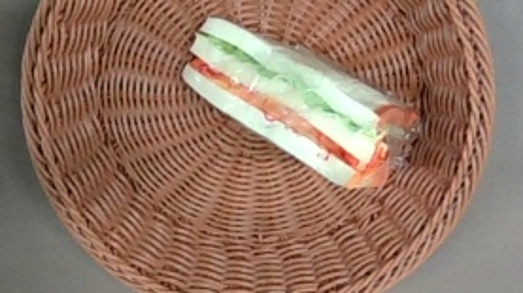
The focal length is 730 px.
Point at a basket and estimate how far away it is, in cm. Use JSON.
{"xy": [129, 208], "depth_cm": 50.4}
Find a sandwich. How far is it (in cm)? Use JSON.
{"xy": [297, 101], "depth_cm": 40.8}
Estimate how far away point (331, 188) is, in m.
0.507
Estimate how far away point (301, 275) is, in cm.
50.3
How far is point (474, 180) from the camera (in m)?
0.457
